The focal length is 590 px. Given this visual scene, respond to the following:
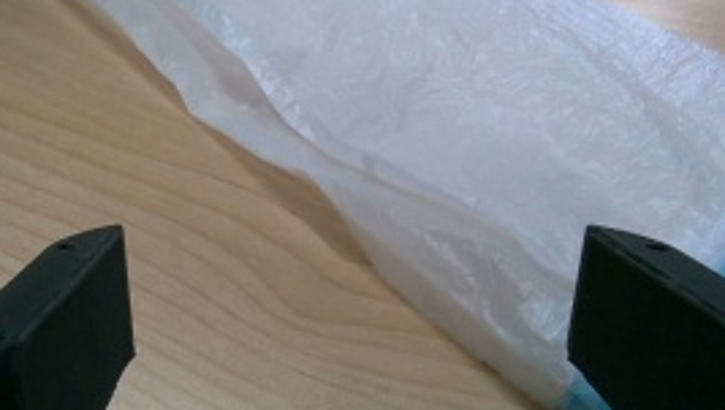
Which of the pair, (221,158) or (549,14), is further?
(549,14)

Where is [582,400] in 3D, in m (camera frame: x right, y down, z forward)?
(0.053, 0.048, 0.149)

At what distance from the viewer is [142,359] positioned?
0.147 meters

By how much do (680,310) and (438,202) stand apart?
119 millimetres

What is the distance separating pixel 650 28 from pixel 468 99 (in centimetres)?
12.4

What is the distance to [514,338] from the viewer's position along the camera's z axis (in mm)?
157

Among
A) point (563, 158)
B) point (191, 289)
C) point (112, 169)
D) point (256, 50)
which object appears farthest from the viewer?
point (256, 50)

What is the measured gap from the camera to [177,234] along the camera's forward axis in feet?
0.584

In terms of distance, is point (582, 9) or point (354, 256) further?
point (582, 9)

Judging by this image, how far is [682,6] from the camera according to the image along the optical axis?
1.132 feet

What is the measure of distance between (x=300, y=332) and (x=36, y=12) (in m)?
0.215

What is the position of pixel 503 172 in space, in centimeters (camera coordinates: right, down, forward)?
(5.0, -1.1, 21.8)

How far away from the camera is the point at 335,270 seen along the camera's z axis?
177 mm

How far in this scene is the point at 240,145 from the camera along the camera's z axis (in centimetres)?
21.4

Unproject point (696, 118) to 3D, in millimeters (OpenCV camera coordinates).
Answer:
(135, -35, 258)

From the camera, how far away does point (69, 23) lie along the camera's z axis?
0.262m

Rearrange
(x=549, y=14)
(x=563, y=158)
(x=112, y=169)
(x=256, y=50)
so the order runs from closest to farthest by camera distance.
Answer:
(x=112, y=169) < (x=563, y=158) < (x=256, y=50) < (x=549, y=14)

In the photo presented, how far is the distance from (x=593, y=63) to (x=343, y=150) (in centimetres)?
13.7

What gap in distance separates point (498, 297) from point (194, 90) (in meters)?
0.145

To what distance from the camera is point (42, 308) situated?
68mm

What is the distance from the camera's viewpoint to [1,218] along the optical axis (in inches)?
6.83

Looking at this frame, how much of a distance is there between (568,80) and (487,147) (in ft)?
0.224

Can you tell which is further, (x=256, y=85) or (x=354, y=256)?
(x=256, y=85)
